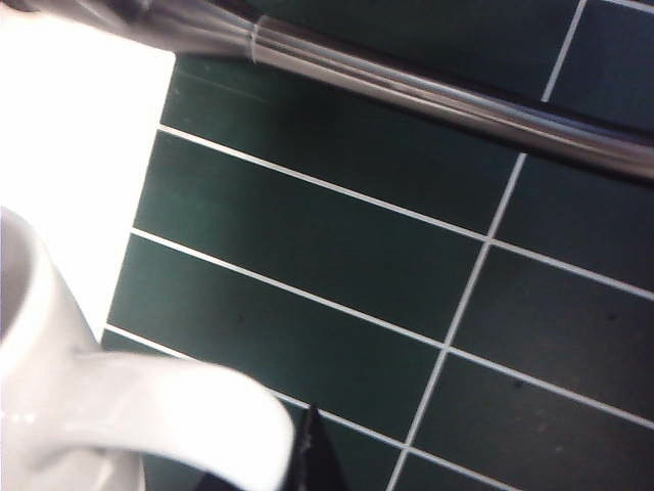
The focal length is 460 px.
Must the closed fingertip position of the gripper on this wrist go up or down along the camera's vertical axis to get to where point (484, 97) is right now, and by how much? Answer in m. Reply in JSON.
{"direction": "up", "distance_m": 0.105}

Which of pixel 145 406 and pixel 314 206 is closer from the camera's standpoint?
pixel 145 406

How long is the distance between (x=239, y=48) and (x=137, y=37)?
0.187ft

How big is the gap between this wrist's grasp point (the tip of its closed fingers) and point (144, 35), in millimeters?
224

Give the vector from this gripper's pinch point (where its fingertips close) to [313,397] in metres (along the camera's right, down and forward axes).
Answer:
(-0.005, 0.074, 0.241)

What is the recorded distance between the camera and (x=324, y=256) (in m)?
0.324

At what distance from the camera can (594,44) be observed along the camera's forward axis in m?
0.277

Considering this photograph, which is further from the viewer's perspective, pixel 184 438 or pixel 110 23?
pixel 110 23

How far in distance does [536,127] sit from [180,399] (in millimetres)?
198

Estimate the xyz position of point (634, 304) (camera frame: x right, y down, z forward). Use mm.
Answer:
(192, 38, 297)

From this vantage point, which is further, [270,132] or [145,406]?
[270,132]

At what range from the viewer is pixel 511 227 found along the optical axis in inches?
11.76

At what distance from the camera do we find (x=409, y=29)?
285 millimetres

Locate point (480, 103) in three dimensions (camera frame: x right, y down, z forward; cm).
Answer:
(6.8, -6.5, 21.5)

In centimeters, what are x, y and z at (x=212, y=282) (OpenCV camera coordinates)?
(-8.7, 2.8, 33.3)

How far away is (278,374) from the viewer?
0.337m

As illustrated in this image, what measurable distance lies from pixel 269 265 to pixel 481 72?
18.7 cm

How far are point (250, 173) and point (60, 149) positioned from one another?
0.133 m

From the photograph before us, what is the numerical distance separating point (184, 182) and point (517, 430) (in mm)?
289

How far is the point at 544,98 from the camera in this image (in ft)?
0.931

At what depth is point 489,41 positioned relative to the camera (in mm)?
279

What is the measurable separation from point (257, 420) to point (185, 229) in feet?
0.878

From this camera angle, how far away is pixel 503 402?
31.9 cm

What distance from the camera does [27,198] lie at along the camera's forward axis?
31.4cm

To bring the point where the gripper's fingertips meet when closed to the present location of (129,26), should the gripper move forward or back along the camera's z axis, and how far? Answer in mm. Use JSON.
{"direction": "forward", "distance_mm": 141}

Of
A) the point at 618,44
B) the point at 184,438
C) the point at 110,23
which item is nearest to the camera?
the point at 184,438

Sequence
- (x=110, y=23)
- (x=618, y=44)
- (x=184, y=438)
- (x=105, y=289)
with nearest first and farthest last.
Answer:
(x=184, y=438)
(x=110, y=23)
(x=618, y=44)
(x=105, y=289)
